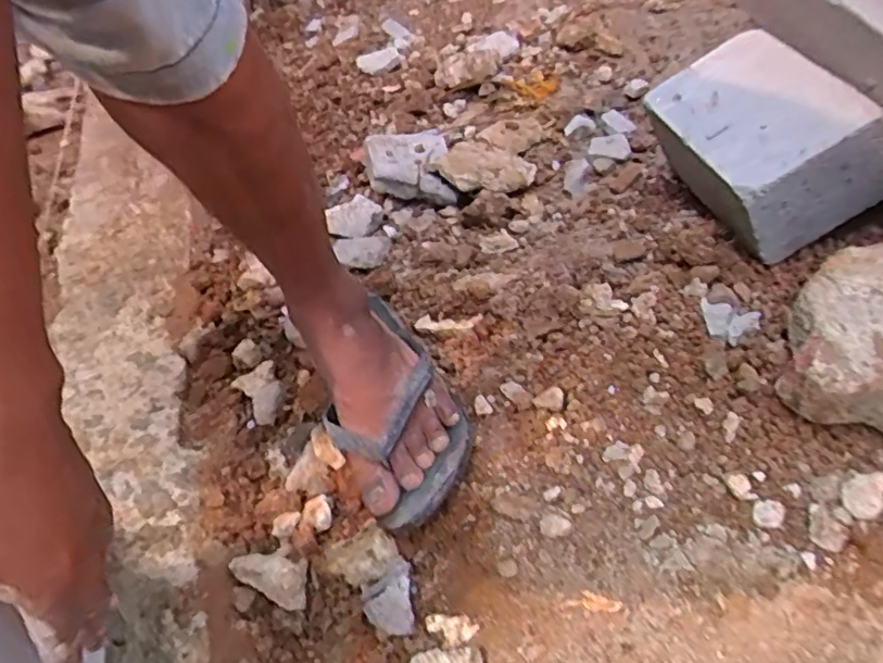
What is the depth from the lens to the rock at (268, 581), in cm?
55.5
